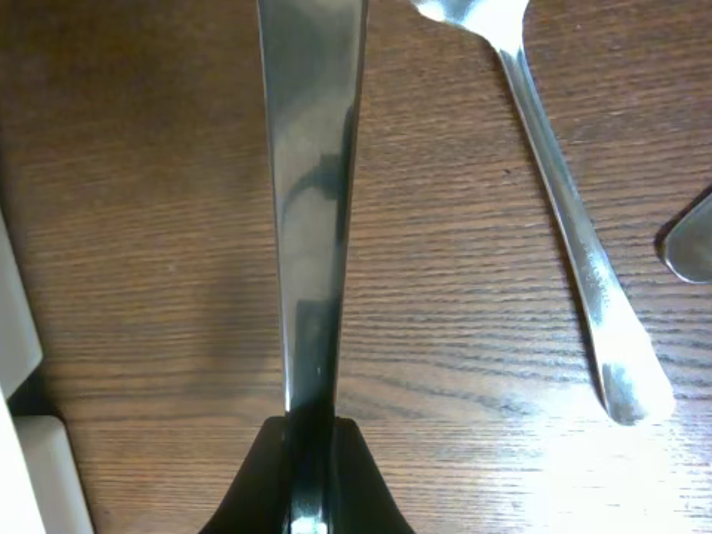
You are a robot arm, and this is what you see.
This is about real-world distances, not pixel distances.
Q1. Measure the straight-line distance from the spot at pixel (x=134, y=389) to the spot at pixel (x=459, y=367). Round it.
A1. 5 in

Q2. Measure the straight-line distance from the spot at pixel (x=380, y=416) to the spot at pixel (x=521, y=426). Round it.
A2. 2 in

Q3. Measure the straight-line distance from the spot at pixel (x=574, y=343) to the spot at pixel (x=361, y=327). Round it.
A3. 3 in

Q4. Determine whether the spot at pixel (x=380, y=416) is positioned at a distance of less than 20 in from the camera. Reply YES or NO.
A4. YES

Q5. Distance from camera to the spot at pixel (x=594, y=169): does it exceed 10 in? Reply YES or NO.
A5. NO

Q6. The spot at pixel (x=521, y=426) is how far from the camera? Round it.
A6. 7 in

